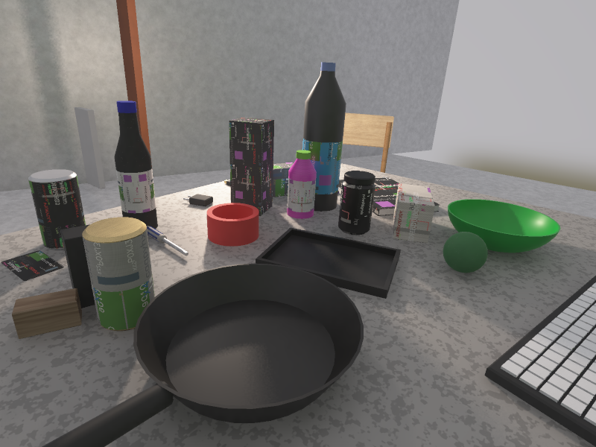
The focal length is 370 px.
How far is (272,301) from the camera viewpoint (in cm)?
50.7

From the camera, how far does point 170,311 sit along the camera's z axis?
1.453 feet

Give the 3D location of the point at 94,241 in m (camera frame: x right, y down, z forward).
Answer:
(-0.215, 0.018, 0.395)

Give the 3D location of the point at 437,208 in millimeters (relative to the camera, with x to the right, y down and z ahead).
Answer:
(330, -34, 887)

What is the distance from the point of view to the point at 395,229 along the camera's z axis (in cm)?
72.1

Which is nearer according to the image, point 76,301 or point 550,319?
point 76,301

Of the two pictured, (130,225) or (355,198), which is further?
(355,198)

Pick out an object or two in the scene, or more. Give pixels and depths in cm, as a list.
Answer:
- box [413, 213]: 70.1 cm
- can [119, 270]: 41.0 cm
- bottle [302, 187]: 77.6 cm

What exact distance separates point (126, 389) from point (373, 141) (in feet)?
6.25

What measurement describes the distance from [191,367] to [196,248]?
0.29m

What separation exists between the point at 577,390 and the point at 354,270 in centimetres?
30.8

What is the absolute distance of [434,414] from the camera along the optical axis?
1.166 feet

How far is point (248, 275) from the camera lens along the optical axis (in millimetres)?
512

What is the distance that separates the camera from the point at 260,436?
32.6 centimetres

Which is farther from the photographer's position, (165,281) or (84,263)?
(165,281)

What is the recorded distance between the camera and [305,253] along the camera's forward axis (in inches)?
25.41

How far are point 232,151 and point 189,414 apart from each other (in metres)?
0.54

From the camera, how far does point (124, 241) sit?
0.40 metres
